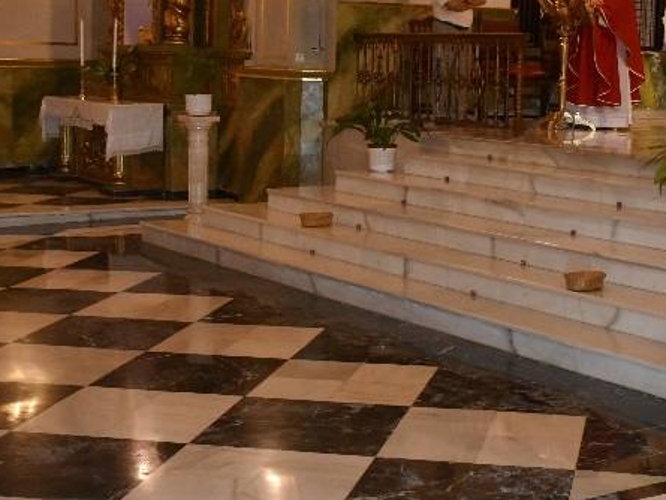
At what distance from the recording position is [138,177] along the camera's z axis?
1248 centimetres

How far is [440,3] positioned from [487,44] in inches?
35.7

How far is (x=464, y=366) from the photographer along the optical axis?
251 inches

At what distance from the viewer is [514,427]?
17.6ft

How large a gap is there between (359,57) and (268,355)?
17.1ft

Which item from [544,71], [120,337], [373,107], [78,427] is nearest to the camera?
[78,427]

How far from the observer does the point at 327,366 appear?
6357 mm

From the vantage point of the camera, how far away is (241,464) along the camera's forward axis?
16.0ft

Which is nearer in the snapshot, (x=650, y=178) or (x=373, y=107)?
(x=650, y=178)

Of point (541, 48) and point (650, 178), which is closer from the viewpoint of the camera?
point (650, 178)

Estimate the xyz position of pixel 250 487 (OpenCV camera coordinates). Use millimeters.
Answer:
(-274, 792, 4624)

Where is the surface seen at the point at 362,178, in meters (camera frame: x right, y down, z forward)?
(0.21, -0.50, 9.56)

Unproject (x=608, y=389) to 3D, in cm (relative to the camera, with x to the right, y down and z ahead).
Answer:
(119, 61, 594)

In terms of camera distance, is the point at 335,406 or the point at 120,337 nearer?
the point at 335,406

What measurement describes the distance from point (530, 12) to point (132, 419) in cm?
854

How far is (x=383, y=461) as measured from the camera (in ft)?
16.1

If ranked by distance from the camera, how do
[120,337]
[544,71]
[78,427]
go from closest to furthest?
[78,427]
[120,337]
[544,71]

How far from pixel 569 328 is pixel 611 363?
51 cm

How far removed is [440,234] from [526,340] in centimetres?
182

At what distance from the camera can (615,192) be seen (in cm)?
788

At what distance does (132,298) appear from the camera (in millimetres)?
7899

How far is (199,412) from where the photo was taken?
5.54 m

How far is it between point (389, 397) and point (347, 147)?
5382mm
